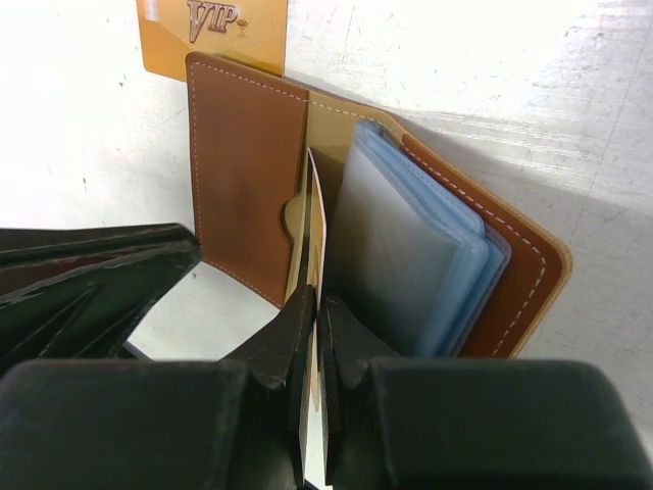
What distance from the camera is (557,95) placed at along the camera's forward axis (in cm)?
9.9

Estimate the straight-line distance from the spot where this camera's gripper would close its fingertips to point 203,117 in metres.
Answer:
0.087

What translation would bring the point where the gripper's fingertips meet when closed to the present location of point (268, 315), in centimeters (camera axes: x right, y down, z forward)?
(-2.6, 1.8, 5.7)

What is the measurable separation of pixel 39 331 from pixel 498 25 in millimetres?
166

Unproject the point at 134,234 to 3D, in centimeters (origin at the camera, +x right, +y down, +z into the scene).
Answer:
(-6.8, -0.3, 14.3)

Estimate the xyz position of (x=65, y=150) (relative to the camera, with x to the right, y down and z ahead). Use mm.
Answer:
(-177, -64, 272)

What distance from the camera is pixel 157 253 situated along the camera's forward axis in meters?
0.142

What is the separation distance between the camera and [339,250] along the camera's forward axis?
5.27 inches

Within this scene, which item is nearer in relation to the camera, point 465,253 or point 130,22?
point 465,253

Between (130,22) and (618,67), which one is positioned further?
(130,22)

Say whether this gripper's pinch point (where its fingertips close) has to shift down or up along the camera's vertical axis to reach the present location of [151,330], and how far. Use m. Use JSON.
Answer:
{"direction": "down", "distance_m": 0.047}

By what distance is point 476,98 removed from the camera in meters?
0.111

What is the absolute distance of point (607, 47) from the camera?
0.091 metres

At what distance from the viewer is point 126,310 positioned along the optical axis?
0.495 ft

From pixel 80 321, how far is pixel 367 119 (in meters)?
0.120

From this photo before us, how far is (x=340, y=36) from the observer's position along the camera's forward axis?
0.127 meters

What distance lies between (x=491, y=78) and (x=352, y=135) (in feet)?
0.148

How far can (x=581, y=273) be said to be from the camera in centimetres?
11.1

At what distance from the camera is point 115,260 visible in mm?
134

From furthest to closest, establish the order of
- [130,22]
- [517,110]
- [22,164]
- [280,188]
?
[22,164] → [130,22] → [280,188] → [517,110]

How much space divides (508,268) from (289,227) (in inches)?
4.02

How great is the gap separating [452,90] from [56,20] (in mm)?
227

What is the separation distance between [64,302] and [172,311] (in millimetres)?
142

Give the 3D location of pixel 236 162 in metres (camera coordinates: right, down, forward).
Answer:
(-0.037, -0.034, 0.167)

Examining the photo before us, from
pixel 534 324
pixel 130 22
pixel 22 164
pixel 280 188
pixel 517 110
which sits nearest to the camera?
pixel 534 324

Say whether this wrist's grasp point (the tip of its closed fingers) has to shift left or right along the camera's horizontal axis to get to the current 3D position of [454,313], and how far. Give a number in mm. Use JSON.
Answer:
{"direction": "right", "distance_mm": 33}

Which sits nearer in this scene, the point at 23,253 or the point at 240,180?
the point at 23,253
